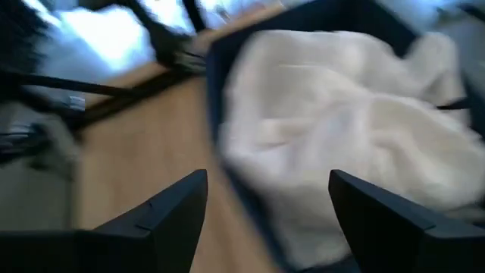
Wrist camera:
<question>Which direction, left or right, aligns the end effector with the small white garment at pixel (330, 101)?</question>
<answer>Right.</answer>
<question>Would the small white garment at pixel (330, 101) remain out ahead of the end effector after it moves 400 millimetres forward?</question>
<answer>No.</answer>
